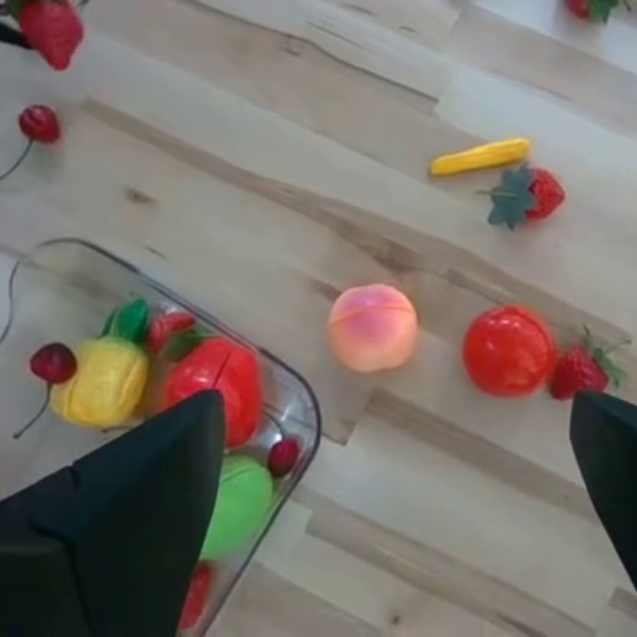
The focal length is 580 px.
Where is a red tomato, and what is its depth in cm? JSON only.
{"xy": [510, 342], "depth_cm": 32.9}
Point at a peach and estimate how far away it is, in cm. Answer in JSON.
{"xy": [372, 321], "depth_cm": 32.8}
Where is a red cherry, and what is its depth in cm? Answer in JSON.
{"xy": [285, 450], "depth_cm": 34.4}
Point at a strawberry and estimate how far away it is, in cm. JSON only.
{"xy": [584, 370], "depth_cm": 33.6}
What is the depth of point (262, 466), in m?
0.361
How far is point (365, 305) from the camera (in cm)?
33.2
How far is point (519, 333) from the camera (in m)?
0.330
